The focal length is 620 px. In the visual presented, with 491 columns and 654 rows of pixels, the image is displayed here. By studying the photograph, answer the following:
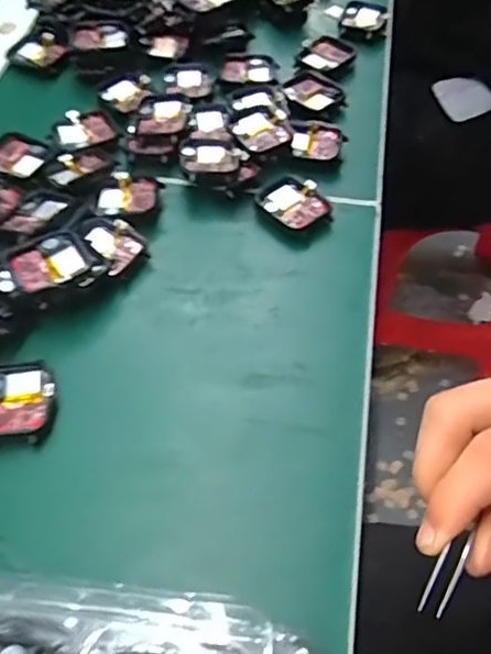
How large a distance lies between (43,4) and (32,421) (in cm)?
36.3

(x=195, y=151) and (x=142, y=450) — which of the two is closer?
(x=142, y=450)

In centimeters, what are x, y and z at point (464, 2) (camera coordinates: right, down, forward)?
(24.1, -35.7, 70.9)

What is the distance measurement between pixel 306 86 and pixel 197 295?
0.670 feet

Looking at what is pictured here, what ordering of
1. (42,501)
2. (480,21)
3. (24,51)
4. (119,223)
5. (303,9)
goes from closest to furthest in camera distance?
(42,501) < (119,223) < (24,51) < (303,9) < (480,21)

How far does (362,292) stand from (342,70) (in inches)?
8.77

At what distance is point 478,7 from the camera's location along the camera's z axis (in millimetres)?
705

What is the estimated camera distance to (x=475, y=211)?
82.8 cm

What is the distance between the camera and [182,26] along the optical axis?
0.51 metres

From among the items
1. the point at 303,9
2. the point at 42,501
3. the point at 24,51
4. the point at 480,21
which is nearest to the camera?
the point at 42,501

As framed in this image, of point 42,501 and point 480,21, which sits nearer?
point 42,501

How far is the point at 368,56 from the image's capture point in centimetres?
50.9

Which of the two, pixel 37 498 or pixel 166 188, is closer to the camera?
pixel 37 498

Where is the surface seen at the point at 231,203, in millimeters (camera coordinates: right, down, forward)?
(-9, -79, 405)

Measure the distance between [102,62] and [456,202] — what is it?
20.20 inches

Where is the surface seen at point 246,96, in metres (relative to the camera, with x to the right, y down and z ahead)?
(0.000, -0.167, 0.463)

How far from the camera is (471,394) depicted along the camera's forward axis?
0.766 feet

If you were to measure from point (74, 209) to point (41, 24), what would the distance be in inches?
8.56

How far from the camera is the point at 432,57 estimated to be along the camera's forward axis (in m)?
0.79

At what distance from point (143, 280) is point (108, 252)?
0.03 metres

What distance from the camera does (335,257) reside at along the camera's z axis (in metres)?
0.38

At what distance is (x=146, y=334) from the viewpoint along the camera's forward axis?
345 mm

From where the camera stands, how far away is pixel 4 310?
0.34m
